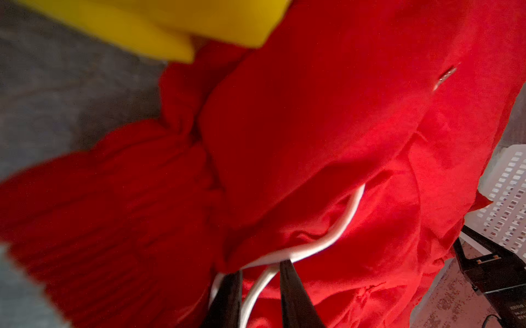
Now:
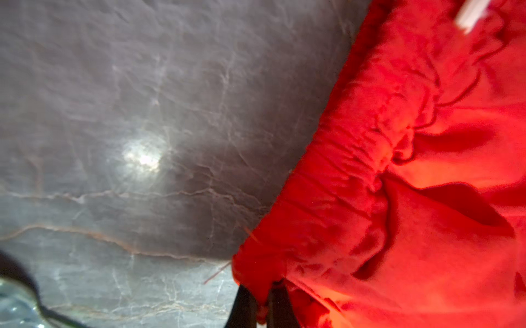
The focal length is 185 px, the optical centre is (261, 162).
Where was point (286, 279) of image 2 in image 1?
moved
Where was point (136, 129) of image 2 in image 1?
out of view
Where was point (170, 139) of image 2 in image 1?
out of view
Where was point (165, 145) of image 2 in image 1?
out of view
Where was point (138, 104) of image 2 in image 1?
out of view
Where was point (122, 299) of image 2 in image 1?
out of view
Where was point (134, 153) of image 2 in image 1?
out of view
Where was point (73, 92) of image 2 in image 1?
out of view
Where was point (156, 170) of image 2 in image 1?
out of view
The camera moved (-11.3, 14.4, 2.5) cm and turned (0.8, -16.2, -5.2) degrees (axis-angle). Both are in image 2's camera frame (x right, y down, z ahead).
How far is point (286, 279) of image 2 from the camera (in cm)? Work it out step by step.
Match in image 1: it moved, so can't triangulate
Depth by eye ~ 8.3 cm
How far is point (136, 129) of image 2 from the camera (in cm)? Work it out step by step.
Match in image 1: out of view, so can't triangulate
Depth by eye ~ 6.9 cm
